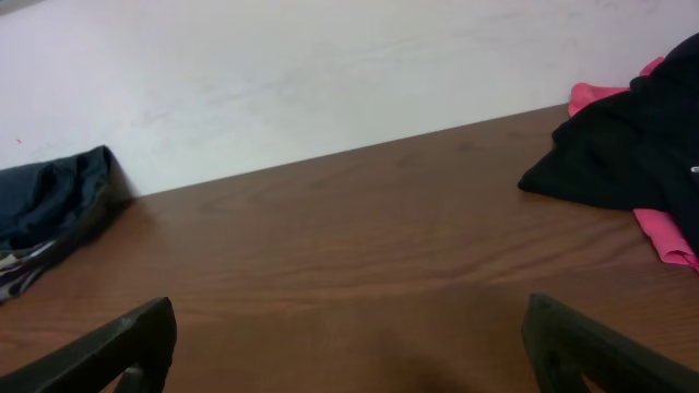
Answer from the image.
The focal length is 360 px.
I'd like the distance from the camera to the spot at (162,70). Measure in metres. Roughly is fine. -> 0.56
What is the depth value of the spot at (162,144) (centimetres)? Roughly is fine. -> 63
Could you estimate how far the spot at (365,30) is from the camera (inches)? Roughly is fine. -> 20
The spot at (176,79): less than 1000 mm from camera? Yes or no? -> Yes
